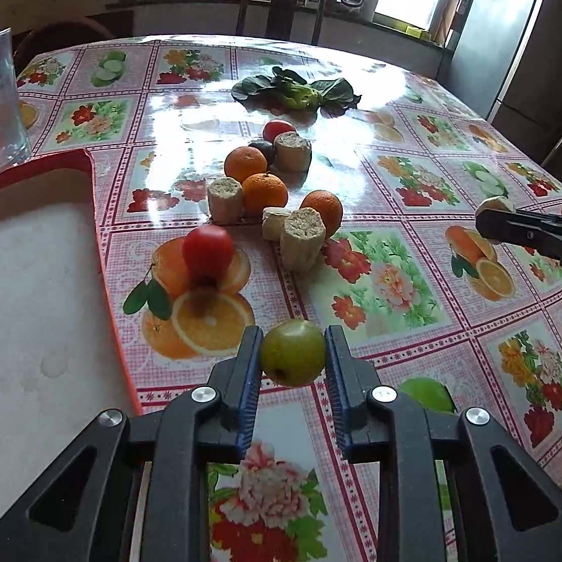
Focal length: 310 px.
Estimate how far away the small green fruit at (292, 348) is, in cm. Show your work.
Real size ≈ 2.5 cm
Opposite edges: (292, 319), (292, 387)
Size in pixels = 387 - 319 = 68 px
Depth = focal length · real size / size in pixels = 310 · 2.5 / 68 = 11.4 cm
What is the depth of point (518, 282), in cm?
25.0
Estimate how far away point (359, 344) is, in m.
0.18
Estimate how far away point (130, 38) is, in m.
0.37
